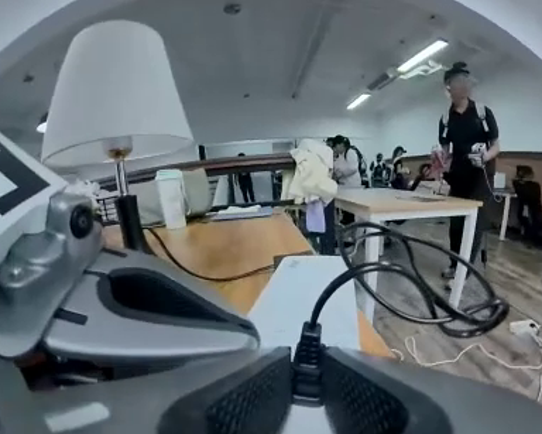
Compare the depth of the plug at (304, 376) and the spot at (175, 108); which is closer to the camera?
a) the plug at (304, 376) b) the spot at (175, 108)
a

